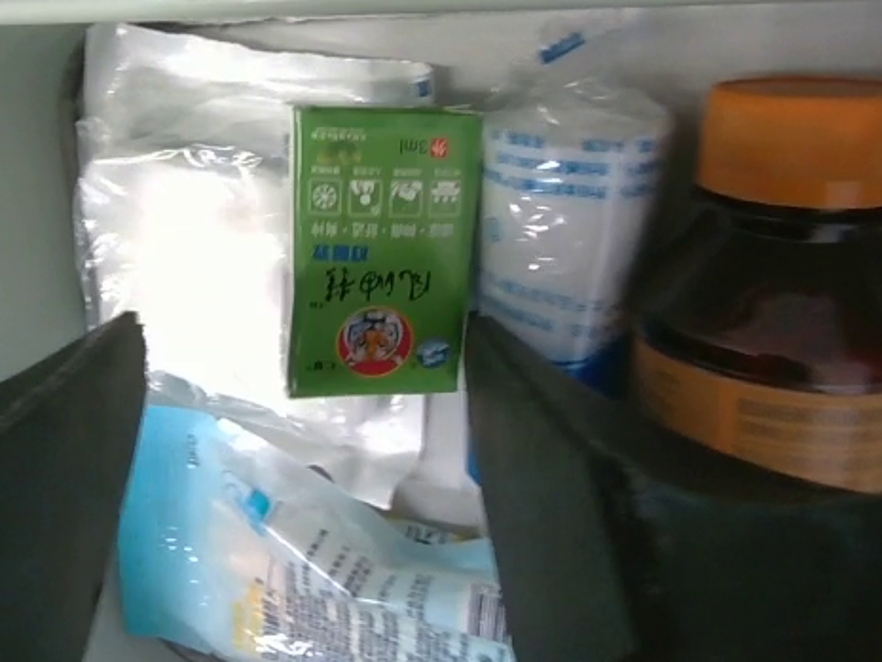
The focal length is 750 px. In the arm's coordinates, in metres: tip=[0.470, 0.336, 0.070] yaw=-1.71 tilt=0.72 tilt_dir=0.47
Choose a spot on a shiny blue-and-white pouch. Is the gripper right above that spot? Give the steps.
Shiny blue-and-white pouch: pixel (298, 573)
Going straight down, the gripper lands at: (304, 329)
Offset right in the picture: about -0.009 m
Offset up in the picture: about -0.072 m
Picture right, in the arm's axes = (cos(yaw), sin(yaw)) = (cos(-1.71), sin(-1.71)) = (-0.139, -0.990)
Picture up, in the arm's axes = (-sin(yaw), cos(yaw)) = (0.990, -0.139)
Move = offset right * picture right + offset up * picture up = -0.009 * (-0.139, -0.990) + (-0.072) * (0.990, -0.139) = (-0.070, 0.019) m
New position = tip + move = (0.470, 0.336) + (-0.070, 0.019) = (0.400, 0.355) m
Length of the move = sqrt((-0.070)^2 + 0.019^2) = 0.073 m
Lined up (within 0.02 m)? 0.073 >= 0.02, so no
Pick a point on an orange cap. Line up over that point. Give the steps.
Orange cap: pixel (810, 147)
Going straight down, the gripper lands at: (304, 329)
Offset right in the picture: about 0.080 m
Offset up in the picture: about 0.043 m
Picture right, in the arm's axes = (cos(yaw), sin(yaw)) = (cos(-1.71), sin(-1.71)) = (-0.139, -0.990)
Picture up, in the arm's axes = (-sin(yaw), cos(yaw)) = (0.990, -0.139)
Move = offset right * picture right + offset up * picture up = 0.080 * (-0.139, -0.990) + 0.043 * (0.990, -0.139) = (0.031, -0.085) m
New position = tip + move = (0.470, 0.336) + (0.031, -0.085) = (0.501, 0.251) m
Length of the move = sqrt(0.031^2 + (-0.085)^2) = 0.090 m
Lined up to begin with (within 0.02 m)? 0.090 >= 0.02, so no
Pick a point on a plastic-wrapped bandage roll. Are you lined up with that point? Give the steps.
Plastic-wrapped bandage roll: pixel (573, 213)
Going straight down, the gripper lands at: (304, 329)
Offset right in the picture: about 0.049 m
Offset up in the picture: about 0.028 m
Picture right, in the arm's axes = (cos(yaw), sin(yaw)) = (cos(-1.71), sin(-1.71)) = (-0.139, -0.990)
Picture up, in the arm's axes = (-sin(yaw), cos(yaw)) = (0.990, -0.139)
Move = offset right * picture right + offset up * picture up = 0.049 * (-0.139, -0.990) + 0.028 * (0.990, -0.139) = (0.021, -0.052) m
New position = tip + move = (0.470, 0.336) + (0.021, -0.052) = (0.491, 0.284) m
Length of the move = sqrt(0.021^2 + (-0.052)^2) = 0.056 m
Lined up (within 0.02 m)? 0.056 >= 0.02, so no
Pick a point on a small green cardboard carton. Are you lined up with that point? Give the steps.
Small green cardboard carton: pixel (384, 222)
Going straight down, the gripper lands at: (304, 329)
Offset right in the picture: about 0.015 m
Offset up in the picture: about 0.023 m
Picture right, in the arm's axes = (cos(yaw), sin(yaw)) = (cos(-1.71), sin(-1.71)) = (-0.139, -0.990)
Picture up, in the arm's axes = (-sin(yaw), cos(yaw)) = (0.990, -0.139)
Move = offset right * picture right + offset up * picture up = 0.015 * (-0.139, -0.990) + 0.023 * (0.990, -0.139) = (0.021, -0.018) m
New position = tip + move = (0.470, 0.336) + (0.021, -0.018) = (0.491, 0.318) m
Length of the move = sqrt(0.021^2 + (-0.018)^2) = 0.028 m
Lined up (within 0.02 m)? 0.028 >= 0.02, so no
